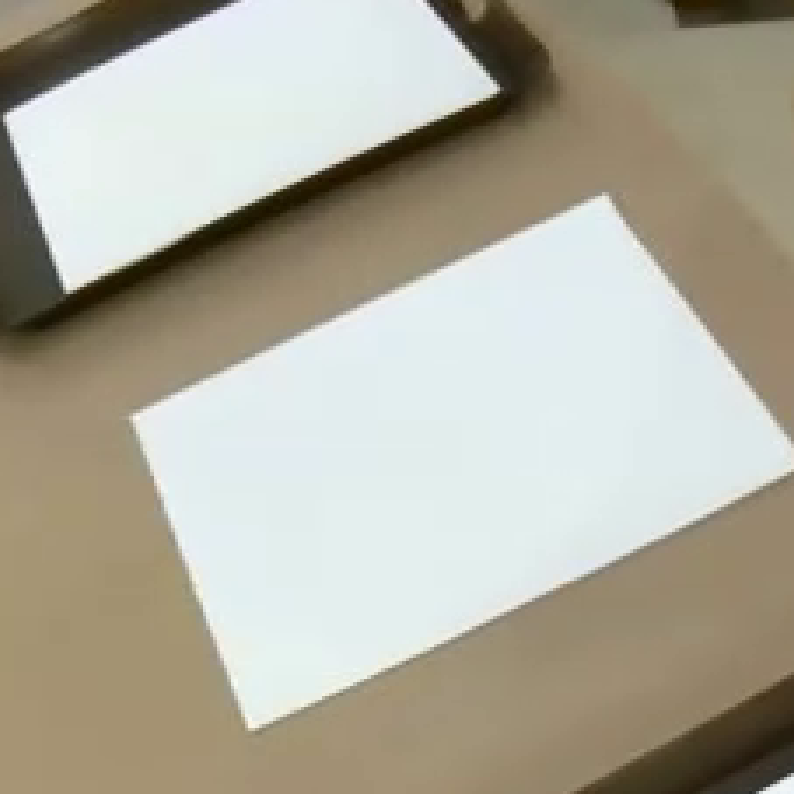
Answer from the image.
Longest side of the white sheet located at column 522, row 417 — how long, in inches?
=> 11.5 in
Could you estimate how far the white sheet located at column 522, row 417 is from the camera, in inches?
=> 24.9 in
